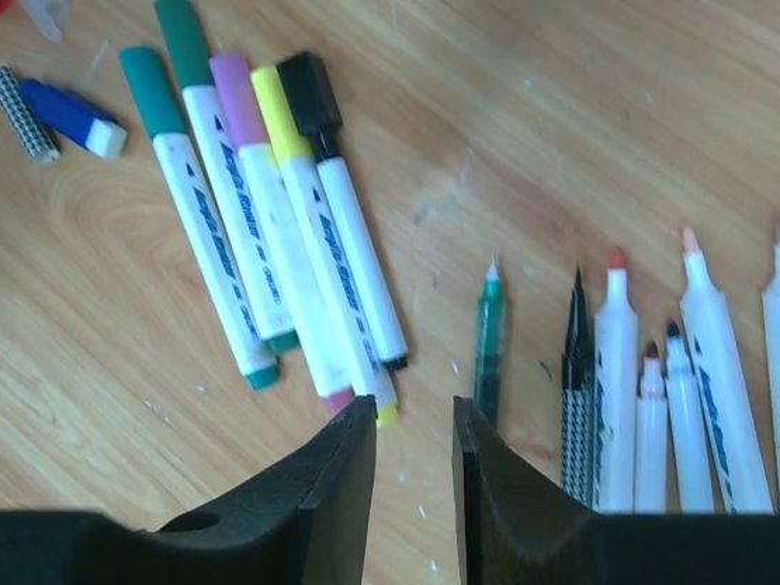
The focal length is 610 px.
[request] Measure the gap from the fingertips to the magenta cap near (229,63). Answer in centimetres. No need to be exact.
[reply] 13
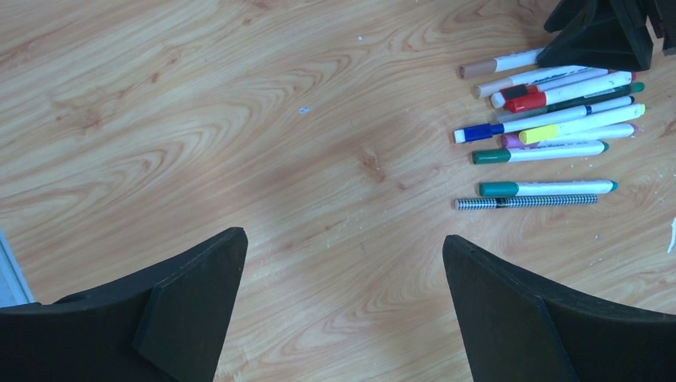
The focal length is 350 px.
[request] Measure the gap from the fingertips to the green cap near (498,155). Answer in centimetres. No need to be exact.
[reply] 21
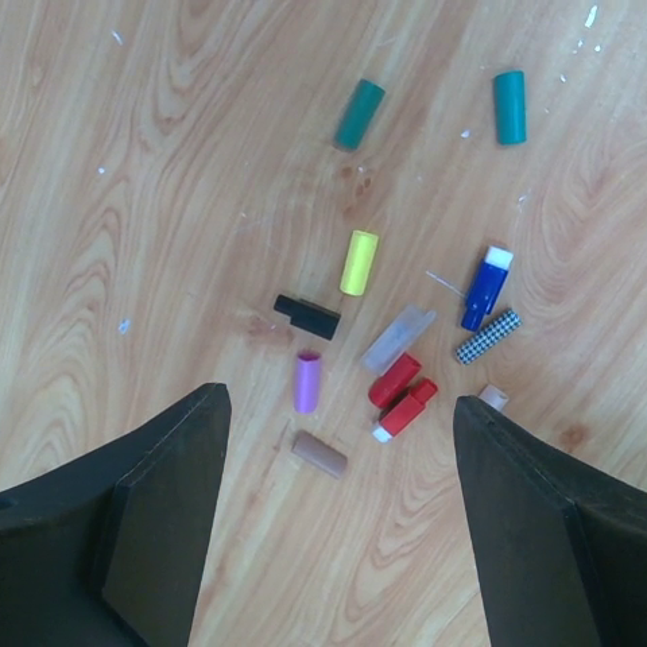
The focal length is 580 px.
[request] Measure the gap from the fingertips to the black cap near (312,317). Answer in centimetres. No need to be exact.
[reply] 15
